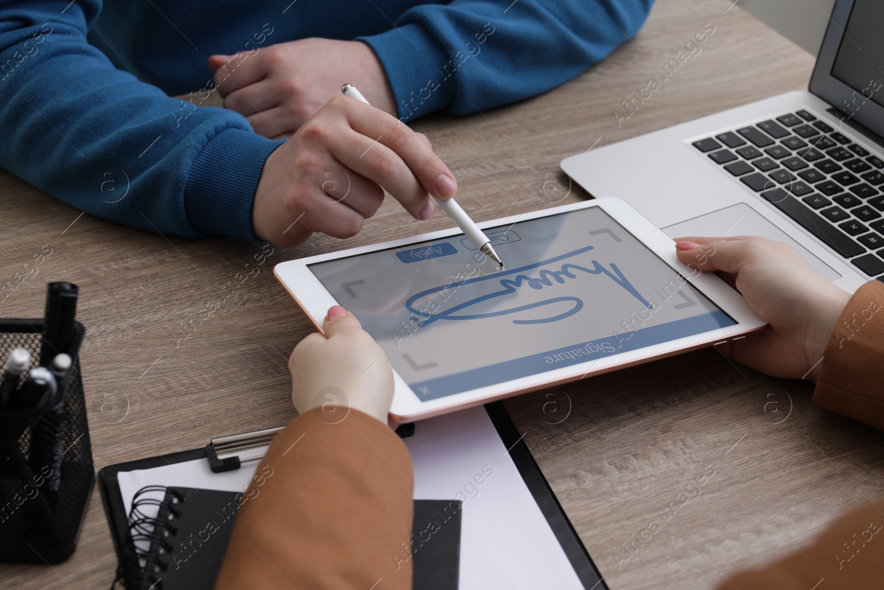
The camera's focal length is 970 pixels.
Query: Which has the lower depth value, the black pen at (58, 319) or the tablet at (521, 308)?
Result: The black pen.
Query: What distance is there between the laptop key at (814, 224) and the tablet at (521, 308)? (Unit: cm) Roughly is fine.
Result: I get 21 cm.
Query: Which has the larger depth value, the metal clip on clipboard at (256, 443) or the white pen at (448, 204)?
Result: The white pen is further away.
